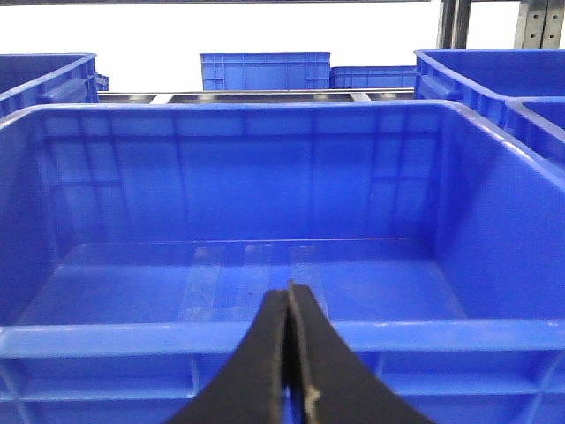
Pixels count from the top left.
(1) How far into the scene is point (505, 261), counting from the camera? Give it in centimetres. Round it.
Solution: Around 32 centimetres.
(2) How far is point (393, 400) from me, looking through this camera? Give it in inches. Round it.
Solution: That's 3 inches.
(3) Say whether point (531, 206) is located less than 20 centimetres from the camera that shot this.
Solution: no
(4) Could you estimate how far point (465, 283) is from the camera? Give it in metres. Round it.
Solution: Point (465, 283) sits about 0.38 metres away.
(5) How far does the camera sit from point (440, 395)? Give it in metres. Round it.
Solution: It's roughly 0.19 metres from the lens.
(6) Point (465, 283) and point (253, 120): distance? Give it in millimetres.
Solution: Straight line: 244 millimetres.
